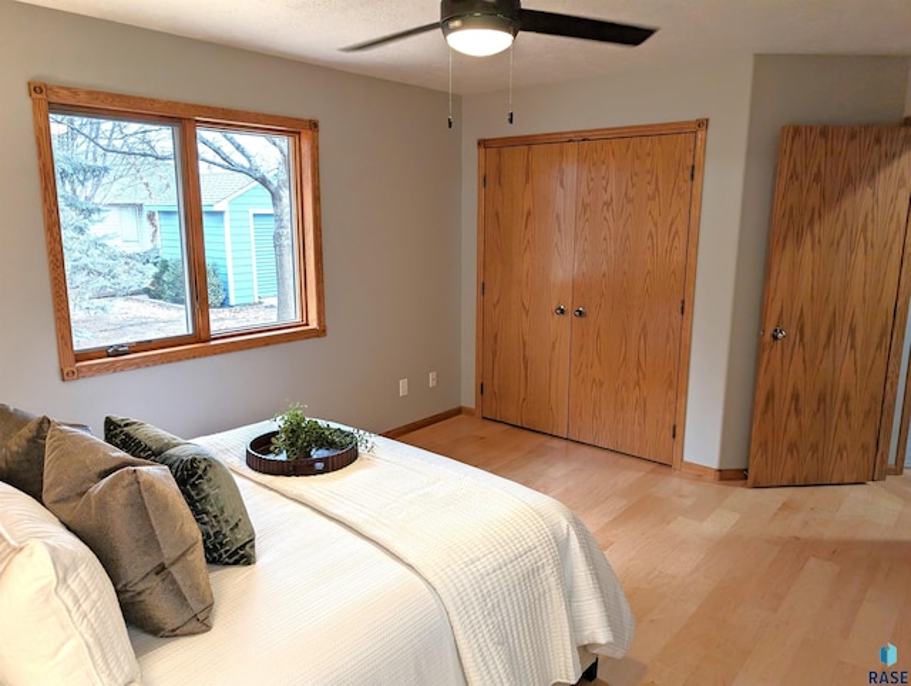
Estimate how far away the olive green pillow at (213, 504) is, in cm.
160.1
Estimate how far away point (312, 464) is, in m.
2.176
